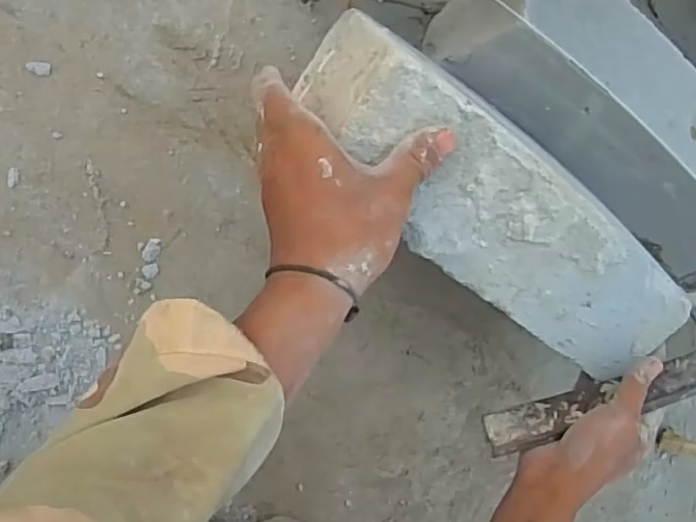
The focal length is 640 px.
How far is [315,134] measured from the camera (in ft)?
1.108

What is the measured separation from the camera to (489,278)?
0.432 metres

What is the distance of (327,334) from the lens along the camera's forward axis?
0.313m

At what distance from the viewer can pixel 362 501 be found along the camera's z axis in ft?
1.969

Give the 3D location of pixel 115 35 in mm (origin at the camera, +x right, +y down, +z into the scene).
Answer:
(-187, -192, 487)

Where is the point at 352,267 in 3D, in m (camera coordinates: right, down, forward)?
(0.002, 0.003, 0.319)

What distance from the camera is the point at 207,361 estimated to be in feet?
0.888

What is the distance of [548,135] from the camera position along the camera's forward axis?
23.63 inches

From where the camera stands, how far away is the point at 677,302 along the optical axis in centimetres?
46.8

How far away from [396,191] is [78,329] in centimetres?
29.5

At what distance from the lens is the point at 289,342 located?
29.9 centimetres

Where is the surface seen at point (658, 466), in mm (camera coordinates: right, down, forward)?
(467, 278, 811)

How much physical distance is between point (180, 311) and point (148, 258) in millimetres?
240

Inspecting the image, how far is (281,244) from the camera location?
33.7 centimetres
